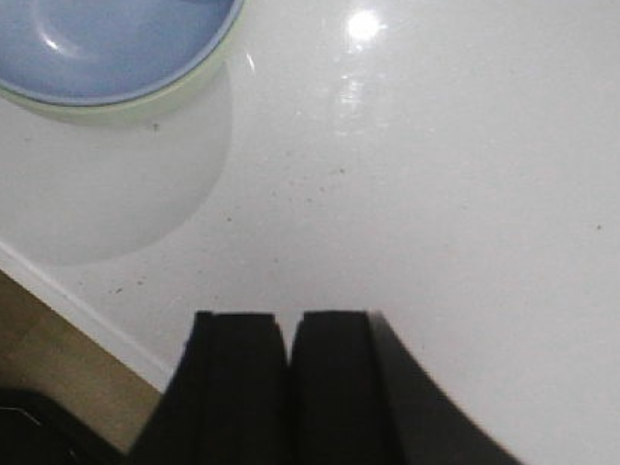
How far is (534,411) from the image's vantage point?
12.70 inches

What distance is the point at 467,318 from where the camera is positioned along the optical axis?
331mm

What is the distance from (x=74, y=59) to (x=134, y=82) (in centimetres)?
3.3

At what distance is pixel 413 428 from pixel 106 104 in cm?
23.1

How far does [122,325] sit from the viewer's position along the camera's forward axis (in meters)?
0.322

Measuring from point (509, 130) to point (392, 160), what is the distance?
0.194 feet

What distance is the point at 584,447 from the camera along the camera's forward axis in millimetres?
320

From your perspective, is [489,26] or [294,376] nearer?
[294,376]

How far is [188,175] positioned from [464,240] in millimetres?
129

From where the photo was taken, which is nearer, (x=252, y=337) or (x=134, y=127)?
(x=252, y=337)

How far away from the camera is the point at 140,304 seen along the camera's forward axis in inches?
12.77

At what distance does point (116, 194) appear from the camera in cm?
33.7

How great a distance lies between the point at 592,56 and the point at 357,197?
0.463 feet

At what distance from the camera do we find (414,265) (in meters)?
0.336

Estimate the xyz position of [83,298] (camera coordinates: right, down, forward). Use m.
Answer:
(-0.099, 0.029, 0.323)

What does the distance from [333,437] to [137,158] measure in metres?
0.272

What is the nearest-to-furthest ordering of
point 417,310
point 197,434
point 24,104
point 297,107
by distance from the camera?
point 197,434
point 24,104
point 417,310
point 297,107

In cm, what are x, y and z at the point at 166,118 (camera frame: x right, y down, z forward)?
(-6.9, -5.5, 34.9)

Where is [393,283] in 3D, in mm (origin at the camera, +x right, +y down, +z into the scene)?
(37, 22, 334)

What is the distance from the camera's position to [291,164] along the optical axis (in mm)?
346

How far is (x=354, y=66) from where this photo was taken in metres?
0.362

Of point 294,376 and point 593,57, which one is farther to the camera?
point 593,57

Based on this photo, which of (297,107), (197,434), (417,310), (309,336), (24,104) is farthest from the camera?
(297,107)
